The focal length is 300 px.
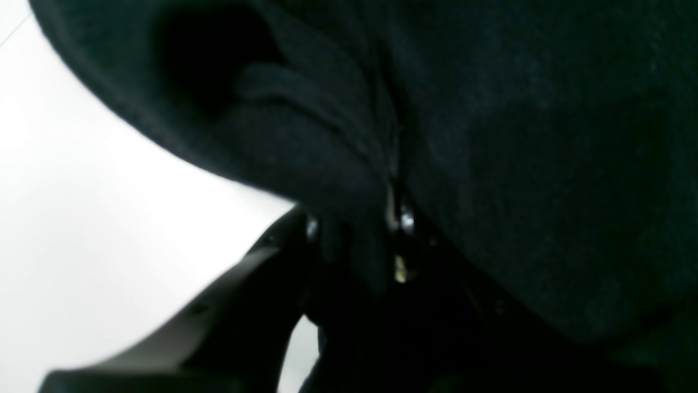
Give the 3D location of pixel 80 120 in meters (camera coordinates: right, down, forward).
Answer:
(-0.132, -0.038, 0.141)

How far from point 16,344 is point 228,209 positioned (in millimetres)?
222

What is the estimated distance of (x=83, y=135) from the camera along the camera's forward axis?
0.143m

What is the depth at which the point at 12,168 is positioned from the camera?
0.160m

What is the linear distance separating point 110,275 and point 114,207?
0.042 m

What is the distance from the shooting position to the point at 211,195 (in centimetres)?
13.4

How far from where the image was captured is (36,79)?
0.142 m

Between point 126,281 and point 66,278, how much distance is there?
1.89 inches

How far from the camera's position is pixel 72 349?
188 millimetres

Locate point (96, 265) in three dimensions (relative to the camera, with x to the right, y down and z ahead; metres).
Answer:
(-0.143, 0.036, 0.162)

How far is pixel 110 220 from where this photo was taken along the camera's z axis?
0.497 ft

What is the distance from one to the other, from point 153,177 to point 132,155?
0.015 metres

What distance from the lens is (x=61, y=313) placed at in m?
0.181

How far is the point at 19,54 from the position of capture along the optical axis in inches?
5.54

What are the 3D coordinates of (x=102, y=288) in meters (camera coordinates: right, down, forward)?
(-0.143, 0.050, 0.166)

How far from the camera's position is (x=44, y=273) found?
176 millimetres
